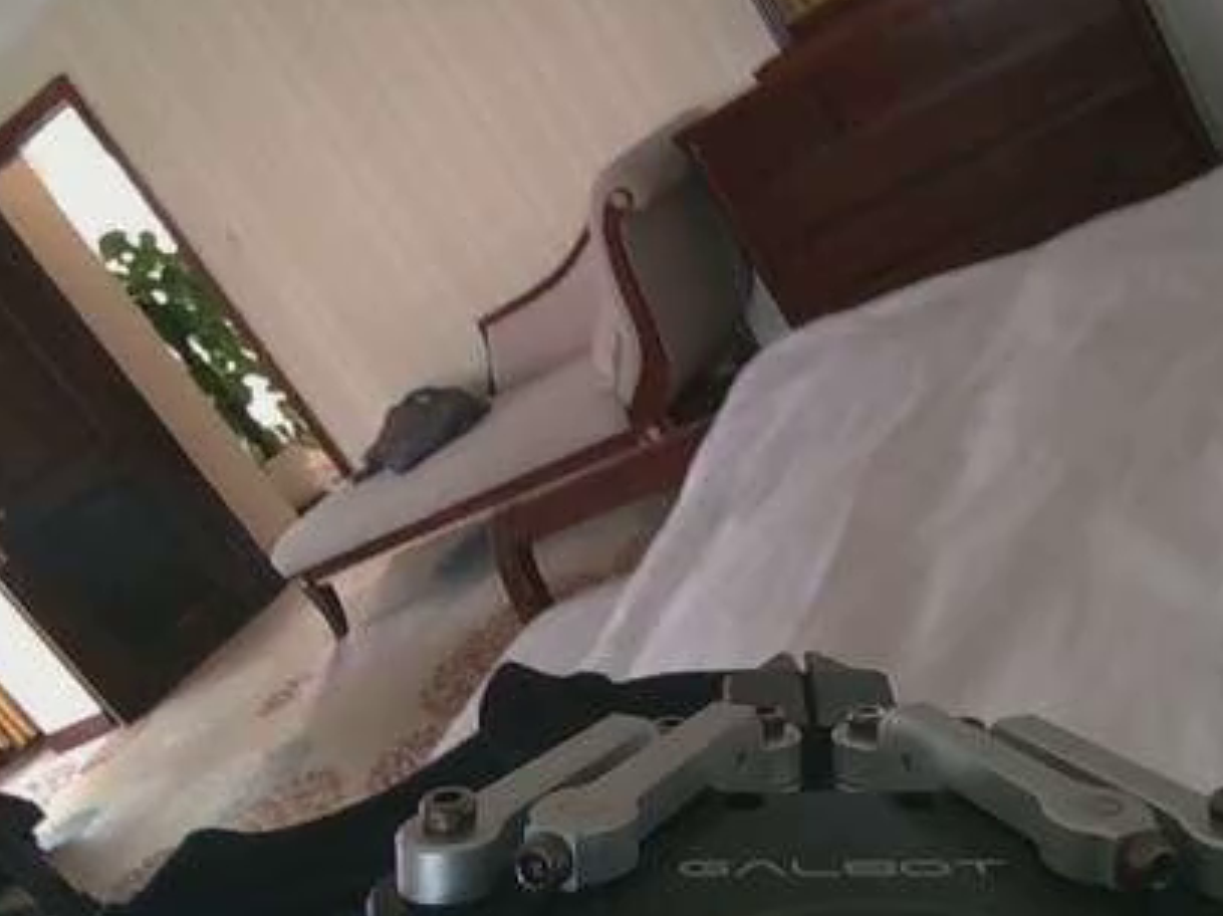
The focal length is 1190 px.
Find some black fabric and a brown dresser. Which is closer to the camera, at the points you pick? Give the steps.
Black fabric: pixel (432, 417), depth ≈ 376.9 cm
Brown dresser: pixel (980, 100), depth ≈ 277.4 cm
Compare the depths: 277.4 < 376.9
Closer to the camera: brown dresser
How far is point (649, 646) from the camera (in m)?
1.050
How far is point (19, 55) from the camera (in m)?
4.136
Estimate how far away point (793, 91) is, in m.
2.897
